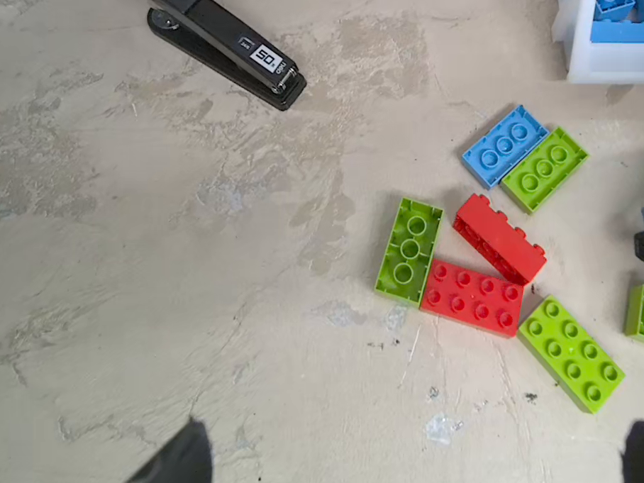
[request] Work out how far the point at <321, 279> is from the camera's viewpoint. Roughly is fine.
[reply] 35 centimeters, roughly.
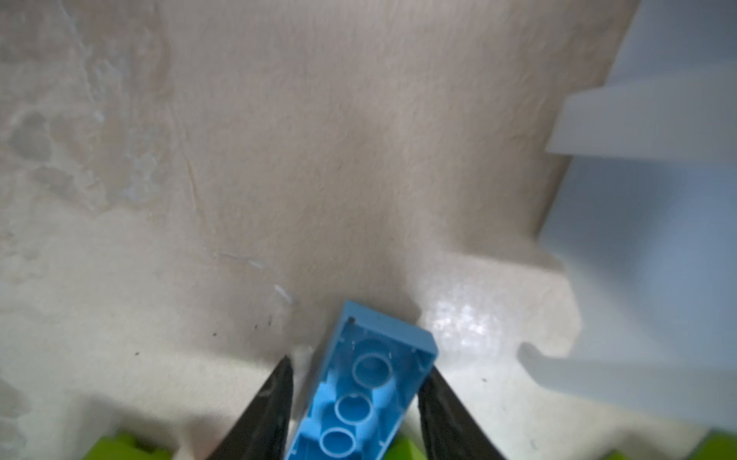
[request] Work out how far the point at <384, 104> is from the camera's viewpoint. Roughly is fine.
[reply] 7 centimeters, roughly.
